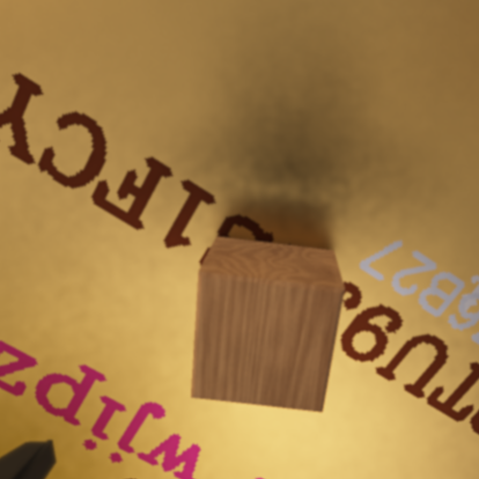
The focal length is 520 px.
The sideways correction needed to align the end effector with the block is 0.4 cm left.
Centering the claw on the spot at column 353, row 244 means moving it 2.3 cm right and 1.8 cm up.
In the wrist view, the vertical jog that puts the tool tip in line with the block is 0.4 cm up.
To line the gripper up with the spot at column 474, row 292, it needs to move 6.5 cm right.
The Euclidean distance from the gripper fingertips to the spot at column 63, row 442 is 14.4 cm.
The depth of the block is 14.3 cm.
